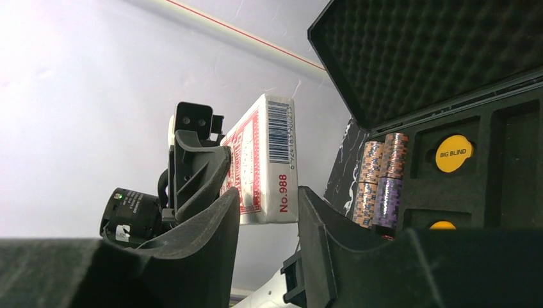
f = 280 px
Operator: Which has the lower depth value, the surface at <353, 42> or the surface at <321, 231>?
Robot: The surface at <321, 231>.
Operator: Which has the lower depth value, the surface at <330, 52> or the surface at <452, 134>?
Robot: The surface at <452, 134>.
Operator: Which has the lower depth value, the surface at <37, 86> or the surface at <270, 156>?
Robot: The surface at <270, 156>.
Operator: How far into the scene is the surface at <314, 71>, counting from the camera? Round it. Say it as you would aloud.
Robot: Sixty-seven centimetres.
